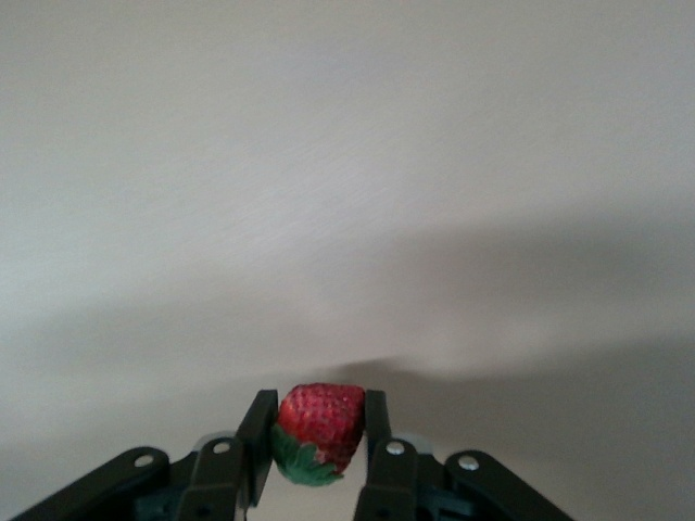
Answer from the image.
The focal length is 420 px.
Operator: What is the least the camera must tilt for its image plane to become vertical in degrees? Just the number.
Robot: 76
